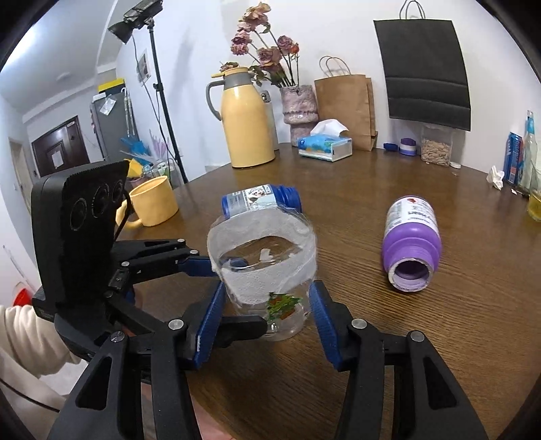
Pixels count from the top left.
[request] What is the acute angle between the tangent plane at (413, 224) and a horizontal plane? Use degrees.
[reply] about 8 degrees
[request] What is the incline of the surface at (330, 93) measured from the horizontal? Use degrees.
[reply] about 85 degrees
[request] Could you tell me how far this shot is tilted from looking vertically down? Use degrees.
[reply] about 60 degrees
